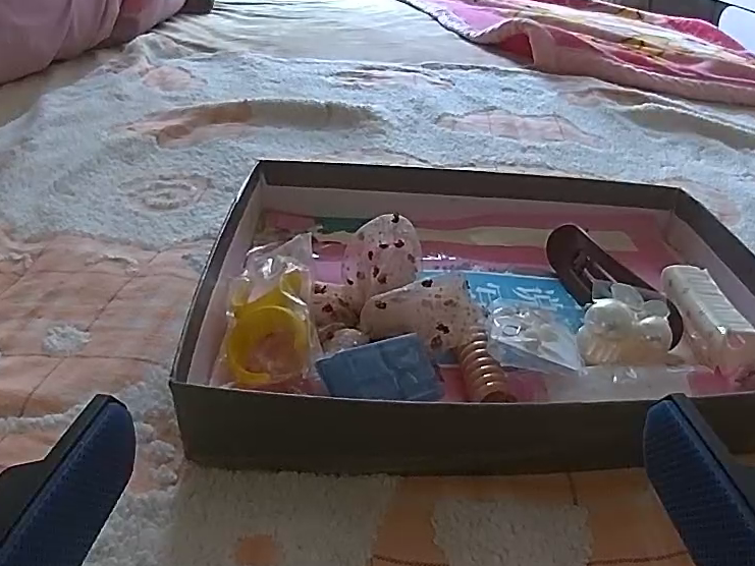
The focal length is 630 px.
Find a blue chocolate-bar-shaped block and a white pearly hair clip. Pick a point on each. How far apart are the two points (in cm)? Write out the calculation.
Blue chocolate-bar-shaped block: pixel (379, 369), depth ~ 23.1 cm
White pearly hair clip: pixel (618, 338), depth ~ 27.1 cm
Difference in the image plane ~ 10.9 cm
Depth difference = 27.1 - 23.1 = 4.0 cm
Total distance = sqrt(difference in the image plane**2 + depth difference**2) = sqrt(10.9**2 + 4.0**2) = 11.6 cm
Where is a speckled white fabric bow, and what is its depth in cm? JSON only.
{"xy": [388, 285], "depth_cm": 28.6}
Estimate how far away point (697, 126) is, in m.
0.695
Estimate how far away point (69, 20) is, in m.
0.716
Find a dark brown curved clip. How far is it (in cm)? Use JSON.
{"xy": [580, 260], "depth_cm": 35.2}
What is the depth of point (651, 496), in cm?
21.8
